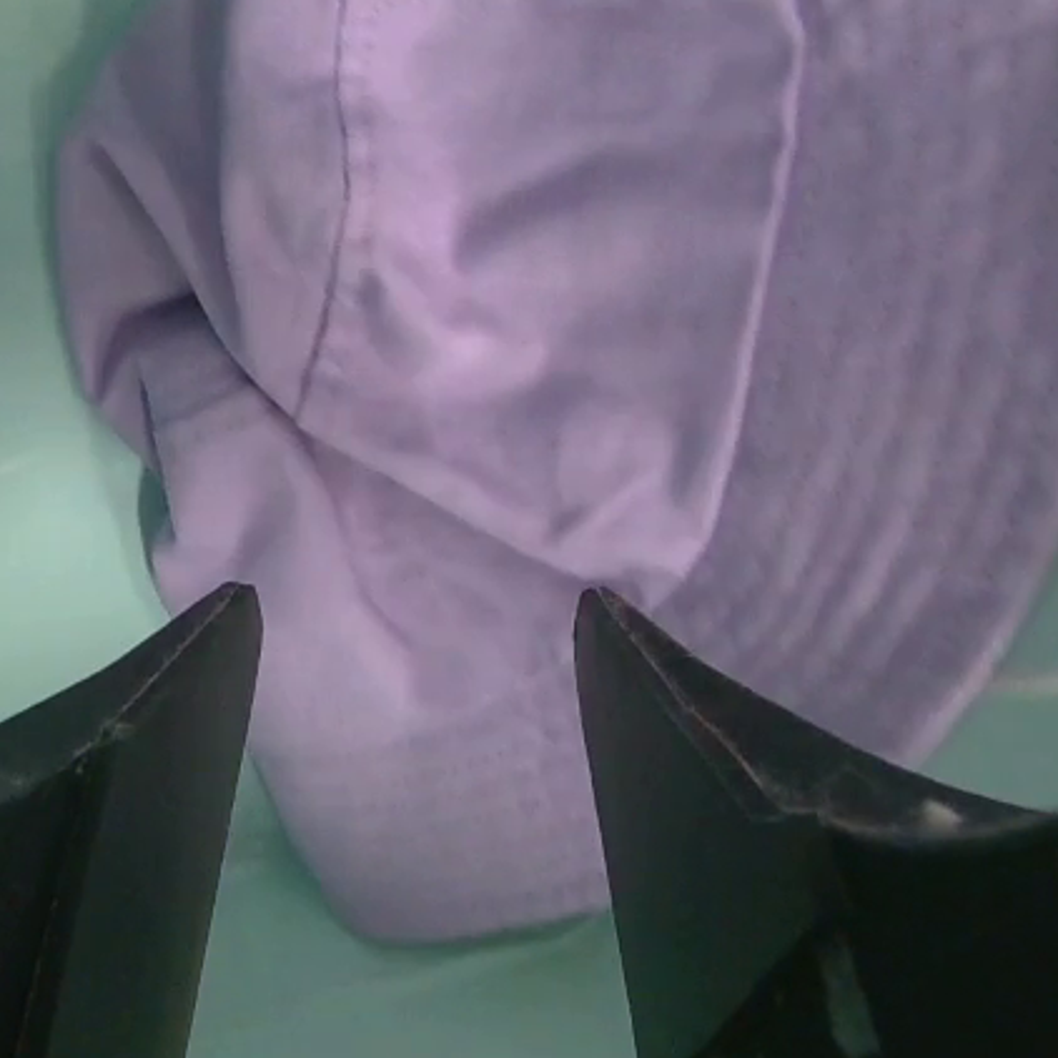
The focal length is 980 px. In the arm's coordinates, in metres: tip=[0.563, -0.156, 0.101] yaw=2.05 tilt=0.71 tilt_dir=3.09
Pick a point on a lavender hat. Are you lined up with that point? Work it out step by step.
Lavender hat: at (663, 234)
Where the gripper would land if lowered vertically: (311, 509)
Gap right in the picture ≈ 0.054 m
Gap up in the picture ≈ 0.054 m
Picture right, in the arm's axes = (cos(yaw), sin(yaw)) = (cos(2.05), sin(2.05)) = (-0.461, 0.887)
Picture up, in the arm's axes = (-sin(yaw), cos(yaw)) = (-0.887, -0.461)
Move = gap right × picture right + gap up × picture up = 0.054 × (-0.461, 0.887) + 0.054 × (-0.887, -0.461) = (-0.073, 0.023) m
Target = tip + move = (0.563, -0.156) + (-0.073, 0.023) = (0.490, -0.133) m
Distance to move = √((-0.073)² + 0.023²) = 0.077 m
Lined up (within 0.02 m)? 0.077 ≥ 0.02, so no
